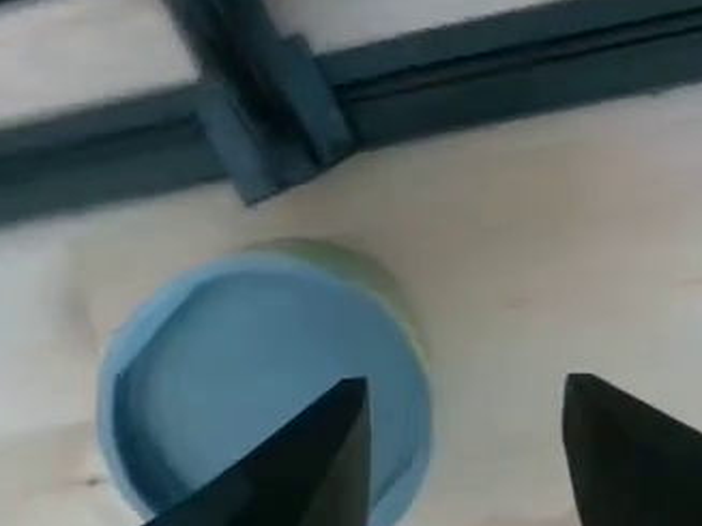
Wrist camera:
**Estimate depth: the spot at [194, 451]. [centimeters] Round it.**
15

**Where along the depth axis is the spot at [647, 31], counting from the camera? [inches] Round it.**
5

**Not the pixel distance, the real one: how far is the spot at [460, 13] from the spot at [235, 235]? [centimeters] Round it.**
7

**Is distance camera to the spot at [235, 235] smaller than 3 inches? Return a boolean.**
False

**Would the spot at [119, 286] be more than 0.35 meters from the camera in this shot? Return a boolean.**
False

